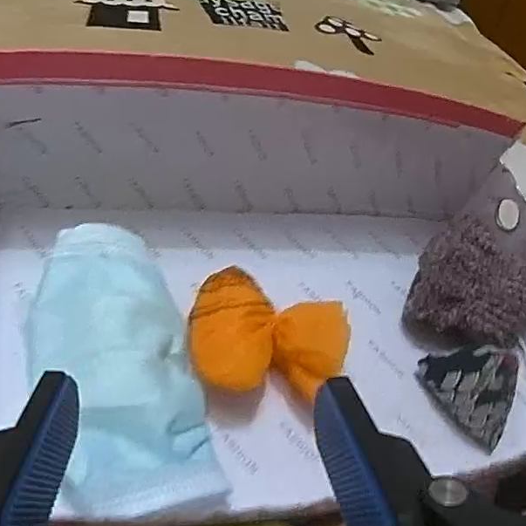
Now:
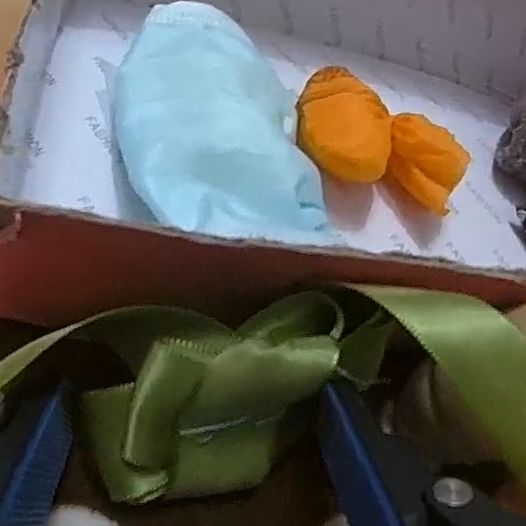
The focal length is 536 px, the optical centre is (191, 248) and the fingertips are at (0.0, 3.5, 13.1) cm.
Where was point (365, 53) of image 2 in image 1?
[277, 212]
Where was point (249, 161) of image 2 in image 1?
[127, 414]
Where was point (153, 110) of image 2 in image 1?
[53, 364]
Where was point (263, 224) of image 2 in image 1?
[137, 469]
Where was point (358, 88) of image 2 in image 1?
[241, 299]
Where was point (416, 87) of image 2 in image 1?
[329, 237]
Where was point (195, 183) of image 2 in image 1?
[88, 431]
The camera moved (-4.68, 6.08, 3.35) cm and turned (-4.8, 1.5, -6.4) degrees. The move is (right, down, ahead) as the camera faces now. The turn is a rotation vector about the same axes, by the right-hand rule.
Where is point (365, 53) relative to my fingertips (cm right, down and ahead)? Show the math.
Same point in image 1: (277, 212)
Lens distortion: too large to triangulate
Depth ≈ 25.1 cm
Right of the camera ≈ 8.9 cm
Down from the camera ≈ -10.0 cm
From the fingertips = (right, down, depth) − fingertips = (8.9, -10.0, 25.1) − (0.0, 3.5, 13.1) = (8.9, -13.5, 12.0) cm
If I closed now, would that point be between the fingertips? no
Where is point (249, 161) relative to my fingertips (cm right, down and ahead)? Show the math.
Same point in image 1: (127, 414)
Lens distortion: small
With the camera's turn undone = (127, 414) rotated by (4.8, -1.5, 6.4) degrees = (99, 358)
Disparity in y = 358 − 161 = 197 px
Pixels from centre = 358 − 248 = 110 px
Depth = (focal length × move down − pixels from centre × move ahead) ÷ disparity = (536 × 6.08 − 110 × 3.35) ÷ 197 = (3258.88 − 368.5) ÷ 197 = 2890.38 ÷ 197 = 14.7 cm
Right of the camera = (x − centre x) × depth ÷ focal length = (249 − 191) × 14.7 ÷ 536 = 1.6 cm
Down from the camera = (y − centre y) × depth ÷ focal length = (161 − 248) × 14.7 ÷ 536 = -2.4 cm
From the fingertips = (right, down, depth) − fingertips = (1.6, -2.4, 14.7) − (0.0, 3.5, 13.1) = (1.6, -5.9, 1.6) cm
If I closed now, would that point be between the fingertips? no
